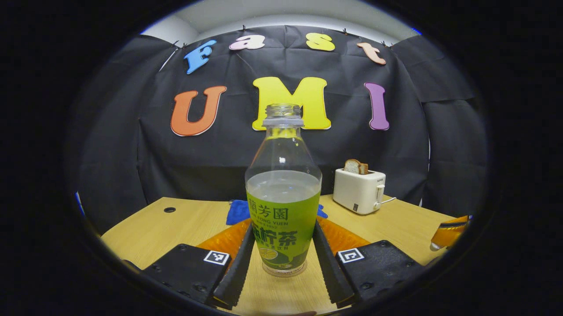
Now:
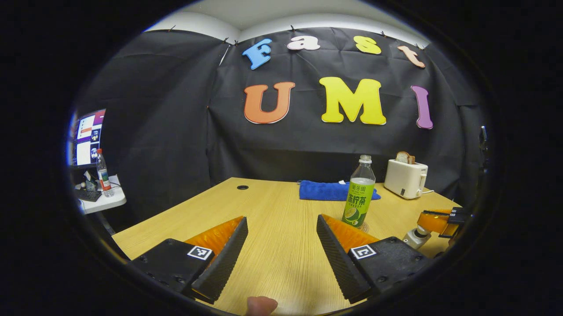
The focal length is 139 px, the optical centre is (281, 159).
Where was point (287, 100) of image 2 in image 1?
[216, 107]
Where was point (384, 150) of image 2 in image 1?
[328, 159]
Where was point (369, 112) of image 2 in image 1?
[309, 115]
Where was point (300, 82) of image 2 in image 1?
[233, 85]
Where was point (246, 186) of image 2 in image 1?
[173, 208]
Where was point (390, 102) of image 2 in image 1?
[337, 103]
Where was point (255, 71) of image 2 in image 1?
[189, 76]
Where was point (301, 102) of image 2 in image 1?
[232, 108]
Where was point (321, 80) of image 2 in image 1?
[255, 82]
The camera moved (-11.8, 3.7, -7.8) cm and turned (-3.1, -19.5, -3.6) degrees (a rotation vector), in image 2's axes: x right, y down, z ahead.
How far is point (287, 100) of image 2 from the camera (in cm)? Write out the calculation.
In image 1: (216, 107)
Lens distortion: too large to triangulate
Estimated depth ≈ 65.1 cm
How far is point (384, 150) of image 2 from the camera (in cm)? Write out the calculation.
In image 1: (328, 159)
Lens distortion: too large to triangulate
Estimated depth ≈ 54.2 cm
